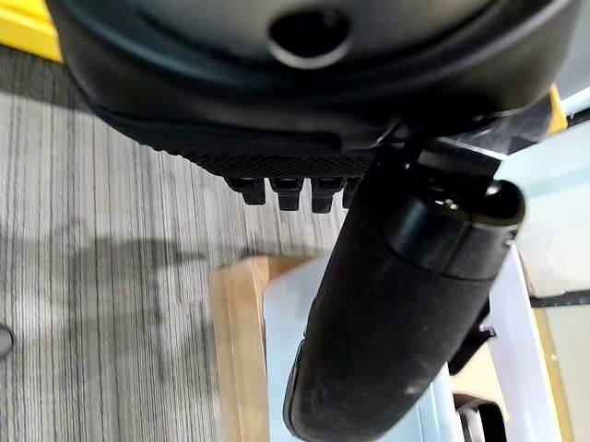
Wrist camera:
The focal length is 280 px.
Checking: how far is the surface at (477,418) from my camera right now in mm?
310 millimetres.
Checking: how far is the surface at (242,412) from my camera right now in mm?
507 millimetres.
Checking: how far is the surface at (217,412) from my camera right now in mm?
541 millimetres.
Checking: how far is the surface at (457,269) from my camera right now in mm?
56 millimetres.
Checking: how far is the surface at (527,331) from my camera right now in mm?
506 millimetres.
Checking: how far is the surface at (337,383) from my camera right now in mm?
73 millimetres.
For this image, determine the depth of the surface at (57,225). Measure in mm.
460 millimetres.
